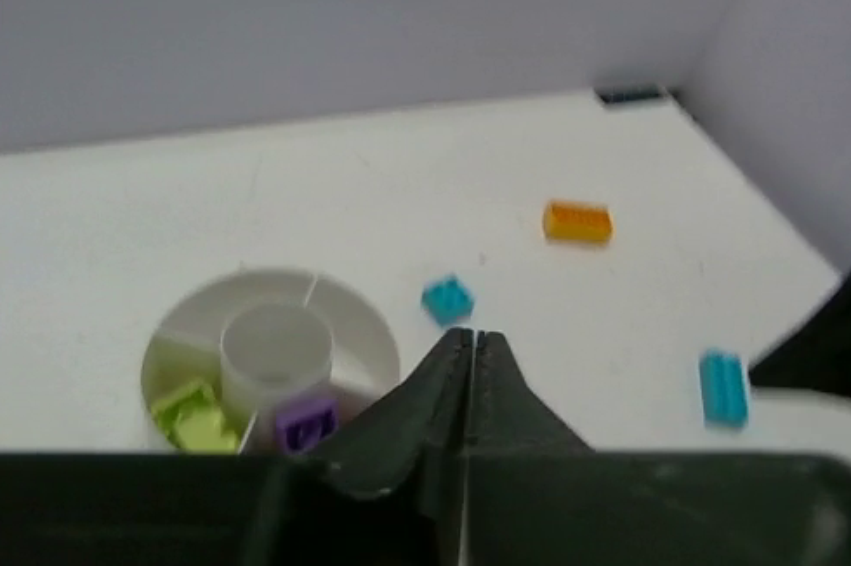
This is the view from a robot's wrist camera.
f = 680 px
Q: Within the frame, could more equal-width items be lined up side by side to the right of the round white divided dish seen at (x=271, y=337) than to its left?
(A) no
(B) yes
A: (B)
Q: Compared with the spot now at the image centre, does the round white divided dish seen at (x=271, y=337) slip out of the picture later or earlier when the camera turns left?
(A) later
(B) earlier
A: (A)
